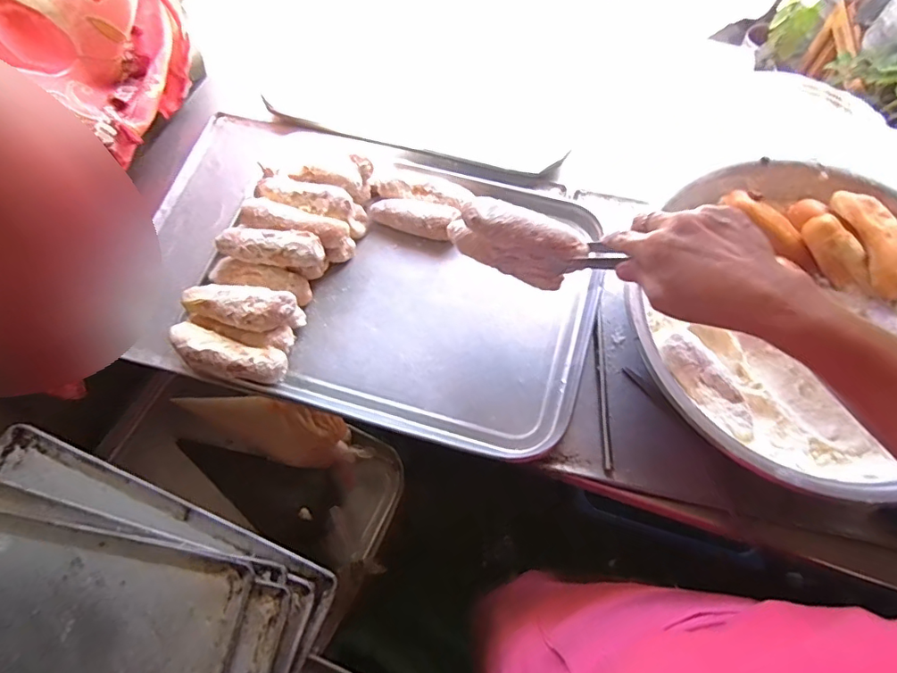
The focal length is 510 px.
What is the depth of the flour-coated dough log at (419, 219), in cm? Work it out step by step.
Endpoints: (370, 205), (448, 225)
Real size ~ 9.1 cm
Size in pixels = sqrt((448 - 370)**2 + (225 - 205)**2) = 81 px
Depth = focal length * real size / size in pixels = 510 * 9.1 / 81 = 57.3 cm
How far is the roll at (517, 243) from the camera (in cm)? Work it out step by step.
Endpoints: (460, 214), (577, 267)
Real size ~ 10.8 cm
Size in pixels = sqrt((577 - 460)**2 + (267 - 214)**2) = 128 px
Depth = focal length * real size / size in pixels = 510 * 10.8 / 128 = 43.0 cm
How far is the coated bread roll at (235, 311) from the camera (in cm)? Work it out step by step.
Endpoints: (181, 303), (305, 314)
Real size ~ 11.8 cm
Size in pixels = sqrt((305 - 181)**2 + (314 - 303)**2) = 124 px
Depth = focal length * real size / size in pixels = 510 * 11.8 / 124 = 48.5 cm
